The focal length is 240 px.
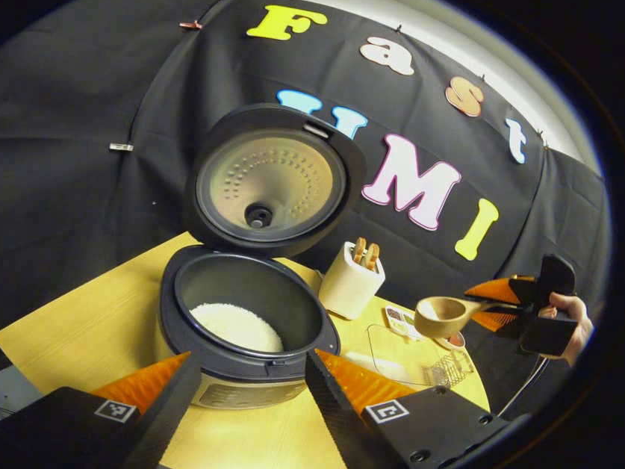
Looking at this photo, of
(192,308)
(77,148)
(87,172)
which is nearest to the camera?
(192,308)

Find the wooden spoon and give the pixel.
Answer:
[444,314]

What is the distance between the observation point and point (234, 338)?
0.966ft

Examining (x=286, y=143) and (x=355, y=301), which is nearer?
(x=286, y=143)

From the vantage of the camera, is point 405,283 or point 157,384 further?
point 405,283

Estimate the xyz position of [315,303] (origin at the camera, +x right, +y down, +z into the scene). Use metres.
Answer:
(0.007, 0.111, 0.329)

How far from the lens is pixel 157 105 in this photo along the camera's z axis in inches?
26.04

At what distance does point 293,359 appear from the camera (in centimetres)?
21.4

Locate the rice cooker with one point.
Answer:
[246,346]

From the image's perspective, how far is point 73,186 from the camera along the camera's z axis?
47.1cm

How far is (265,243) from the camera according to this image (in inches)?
14.60

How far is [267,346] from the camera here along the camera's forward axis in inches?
12.58

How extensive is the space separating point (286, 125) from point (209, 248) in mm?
229

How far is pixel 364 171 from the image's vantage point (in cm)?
30.2

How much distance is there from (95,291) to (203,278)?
9.41 inches

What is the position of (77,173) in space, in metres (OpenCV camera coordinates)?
(-0.744, -0.255, 0.470)

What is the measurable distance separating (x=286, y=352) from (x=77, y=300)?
37.4 cm

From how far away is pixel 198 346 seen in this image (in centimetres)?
17.6

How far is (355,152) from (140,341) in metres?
0.434
